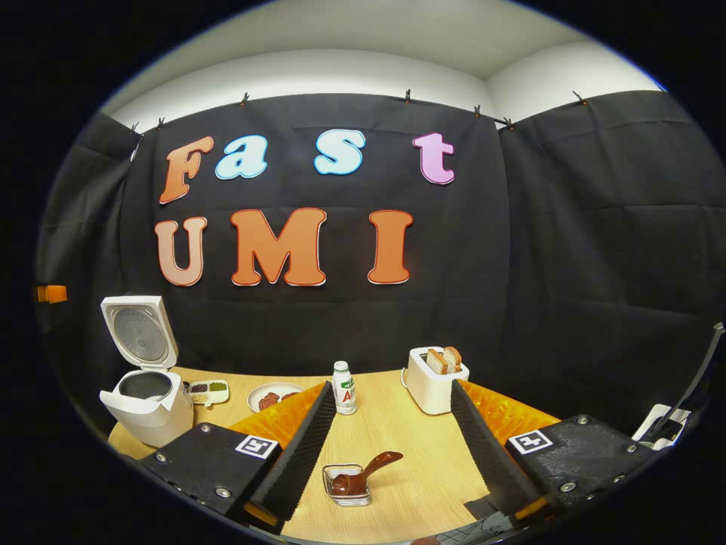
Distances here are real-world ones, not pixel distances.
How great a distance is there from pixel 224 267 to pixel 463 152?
1204 millimetres

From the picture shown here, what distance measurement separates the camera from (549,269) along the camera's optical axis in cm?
80.2

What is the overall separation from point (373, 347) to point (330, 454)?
22.18 inches

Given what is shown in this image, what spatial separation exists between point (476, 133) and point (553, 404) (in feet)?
5.052

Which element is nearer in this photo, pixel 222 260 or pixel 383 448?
pixel 383 448

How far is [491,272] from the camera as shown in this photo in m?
0.993

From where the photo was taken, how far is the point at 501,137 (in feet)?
3.547

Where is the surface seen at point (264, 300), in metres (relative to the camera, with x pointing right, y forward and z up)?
(-0.377, 0.867, -0.119)

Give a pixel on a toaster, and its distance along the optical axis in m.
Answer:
(429, 390), 0.528 m

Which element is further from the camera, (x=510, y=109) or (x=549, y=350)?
(x=510, y=109)

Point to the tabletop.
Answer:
(401, 453)

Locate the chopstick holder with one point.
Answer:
(353,499)

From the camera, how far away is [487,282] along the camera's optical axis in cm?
98.9

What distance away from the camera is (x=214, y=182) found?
780mm

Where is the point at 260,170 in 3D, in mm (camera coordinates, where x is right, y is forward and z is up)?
(-408, 808, 442)

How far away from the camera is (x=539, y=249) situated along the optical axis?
86.1cm

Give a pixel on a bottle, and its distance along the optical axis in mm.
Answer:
(343, 387), 560 mm

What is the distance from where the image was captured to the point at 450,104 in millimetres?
1069

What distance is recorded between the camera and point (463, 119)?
38.83 inches

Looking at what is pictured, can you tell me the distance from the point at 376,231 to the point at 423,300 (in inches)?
14.20

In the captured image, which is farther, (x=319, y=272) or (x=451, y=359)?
(x=319, y=272)

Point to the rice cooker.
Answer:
[146, 393]
